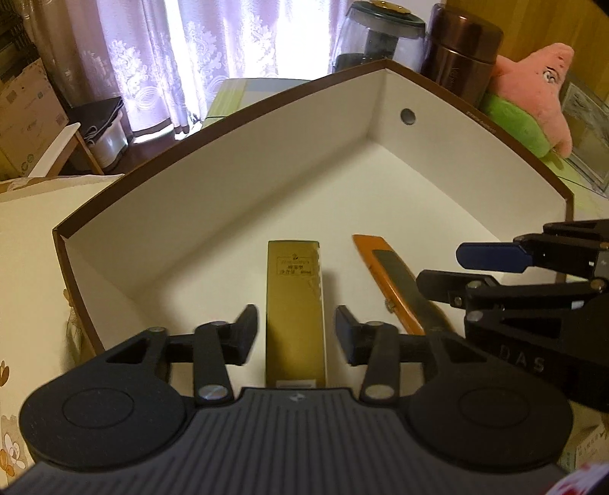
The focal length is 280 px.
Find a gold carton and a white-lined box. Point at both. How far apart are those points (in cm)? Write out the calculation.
Gold carton: pixel (296, 305), depth ≈ 17.0 cm
White-lined box: pixel (228, 183), depth ≈ 22.0 cm
Difference in the image plane ≈ 10.1 cm
Depth difference = 22.0 − 17.0 = 5.0 cm
Total distance = √(difference in the image plane² + depth difference²) = √(10.1² + 5.0²) = 11.3 cm
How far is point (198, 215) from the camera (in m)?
0.22
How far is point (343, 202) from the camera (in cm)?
28.9
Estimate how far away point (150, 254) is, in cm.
20.4
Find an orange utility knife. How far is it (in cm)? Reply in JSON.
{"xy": [392, 280], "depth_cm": 22.6}
